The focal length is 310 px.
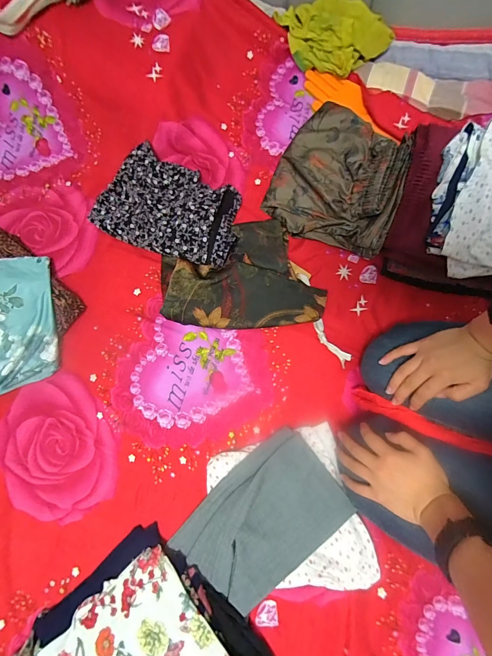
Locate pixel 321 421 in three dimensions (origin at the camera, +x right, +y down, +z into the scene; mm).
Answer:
(134, 165, 546)

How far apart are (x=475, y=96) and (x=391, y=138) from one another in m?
0.199

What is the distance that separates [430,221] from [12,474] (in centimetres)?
84.2

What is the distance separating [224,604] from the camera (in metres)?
0.477

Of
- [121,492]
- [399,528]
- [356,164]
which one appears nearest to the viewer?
[399,528]

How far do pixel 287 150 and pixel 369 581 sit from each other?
77.3cm

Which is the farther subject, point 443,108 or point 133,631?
point 443,108

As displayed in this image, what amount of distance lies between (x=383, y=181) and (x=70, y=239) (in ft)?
2.048

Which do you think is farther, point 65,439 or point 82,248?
point 82,248

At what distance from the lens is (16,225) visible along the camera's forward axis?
63.0cm

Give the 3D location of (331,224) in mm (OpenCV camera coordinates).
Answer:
(164, -199, 592)

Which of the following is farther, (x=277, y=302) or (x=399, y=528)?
(x=277, y=302)

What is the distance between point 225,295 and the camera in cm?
56.3

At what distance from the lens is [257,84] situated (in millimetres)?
669

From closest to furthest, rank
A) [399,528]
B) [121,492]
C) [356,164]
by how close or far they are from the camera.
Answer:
1. [399,528]
2. [121,492]
3. [356,164]

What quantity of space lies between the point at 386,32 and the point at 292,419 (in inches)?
32.09

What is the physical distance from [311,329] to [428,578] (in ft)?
1.445

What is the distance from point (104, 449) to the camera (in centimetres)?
54.6

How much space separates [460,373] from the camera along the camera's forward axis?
40.2 centimetres

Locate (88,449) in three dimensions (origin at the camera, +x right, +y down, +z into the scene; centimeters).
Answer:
(-28.0, 21.5, 54.7)

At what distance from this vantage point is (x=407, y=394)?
444 millimetres

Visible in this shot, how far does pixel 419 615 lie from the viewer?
48.1 cm

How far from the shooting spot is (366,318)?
22.81 inches
